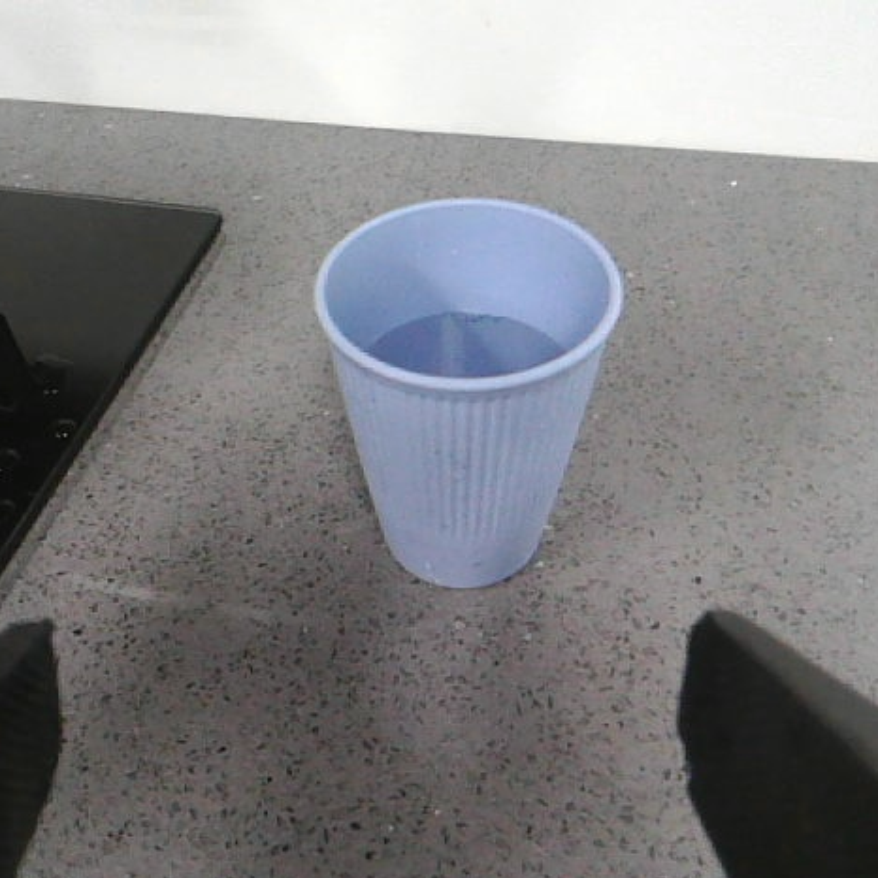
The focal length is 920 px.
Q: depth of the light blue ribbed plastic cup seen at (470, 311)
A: 29 cm
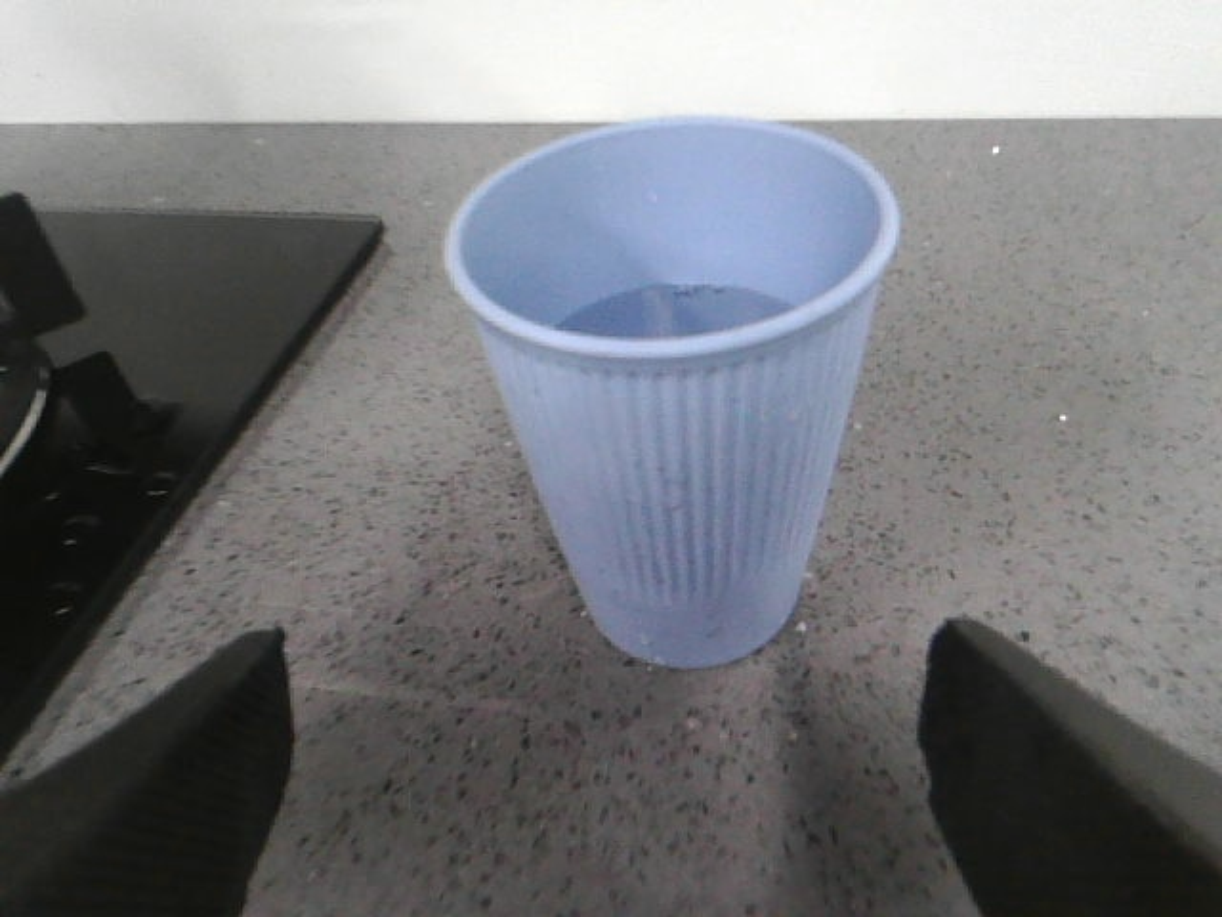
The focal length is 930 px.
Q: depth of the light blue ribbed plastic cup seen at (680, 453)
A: 16 cm
